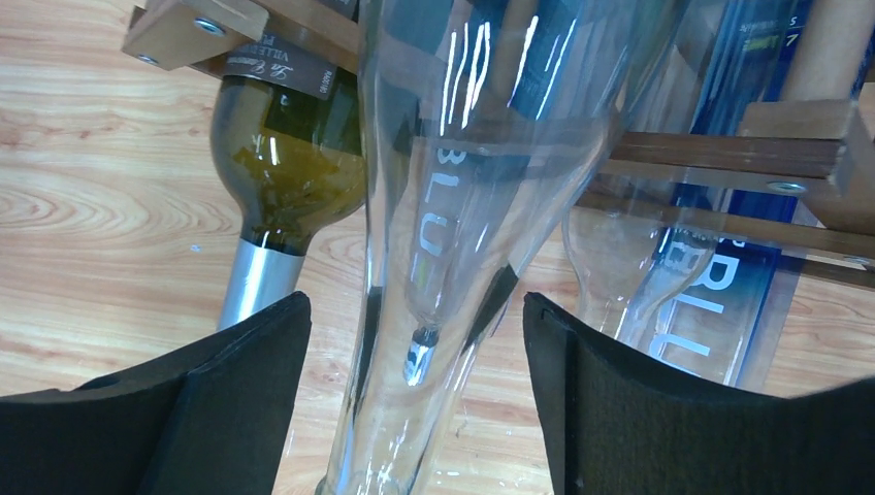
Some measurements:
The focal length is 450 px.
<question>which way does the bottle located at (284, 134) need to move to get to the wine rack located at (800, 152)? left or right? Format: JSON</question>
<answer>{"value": "right"}</answer>
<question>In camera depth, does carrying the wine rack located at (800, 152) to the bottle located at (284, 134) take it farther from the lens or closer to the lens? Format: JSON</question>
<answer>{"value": "farther"}</answer>
